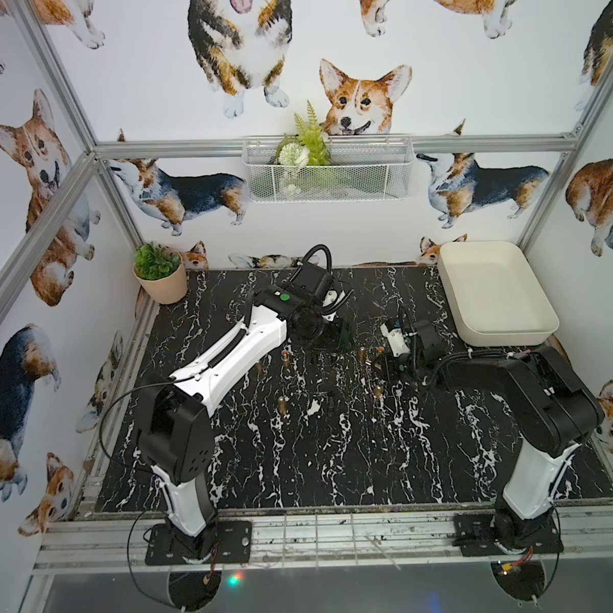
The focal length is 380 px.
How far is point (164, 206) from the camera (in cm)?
108.7
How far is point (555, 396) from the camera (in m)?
0.54
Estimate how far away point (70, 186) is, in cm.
82.8
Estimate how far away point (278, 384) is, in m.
0.98
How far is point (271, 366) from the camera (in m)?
1.01
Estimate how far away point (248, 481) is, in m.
0.83
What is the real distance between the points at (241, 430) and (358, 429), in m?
0.28
